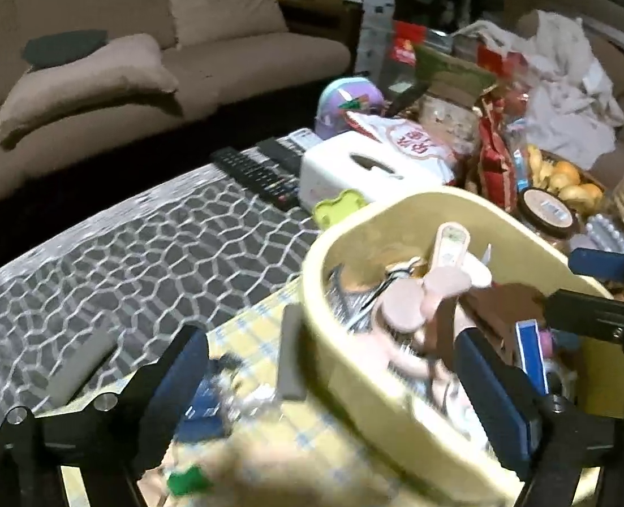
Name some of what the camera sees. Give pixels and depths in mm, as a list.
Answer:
- white tissue box (361, 170): 418 mm
- green tray (336, 206): 303 mm
- yellow bin (367, 381): 176 mm
- grey patterned tabletop (107, 268): 396 mm
- grey bar (289, 358): 315 mm
- green clip (185, 479): 232 mm

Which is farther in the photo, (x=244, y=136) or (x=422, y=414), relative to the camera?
(x=244, y=136)

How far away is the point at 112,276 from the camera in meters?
0.389

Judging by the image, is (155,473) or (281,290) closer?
(155,473)

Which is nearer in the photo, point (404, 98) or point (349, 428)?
point (349, 428)

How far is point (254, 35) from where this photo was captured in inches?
50.72

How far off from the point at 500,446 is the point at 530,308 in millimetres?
196

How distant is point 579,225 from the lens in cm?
40.7

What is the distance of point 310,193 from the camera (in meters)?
0.465

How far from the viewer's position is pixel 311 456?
0.272m

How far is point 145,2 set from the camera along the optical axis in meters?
1.030

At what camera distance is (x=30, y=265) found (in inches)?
14.85

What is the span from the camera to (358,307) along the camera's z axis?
255 millimetres

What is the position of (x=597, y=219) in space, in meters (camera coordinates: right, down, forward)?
(0.423, -0.045, 0.392)

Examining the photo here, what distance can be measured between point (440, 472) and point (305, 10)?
1642 mm

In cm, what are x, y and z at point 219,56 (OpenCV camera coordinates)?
(-33.7, -68.8, 106.4)

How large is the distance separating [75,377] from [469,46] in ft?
2.656

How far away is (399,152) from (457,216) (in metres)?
0.246
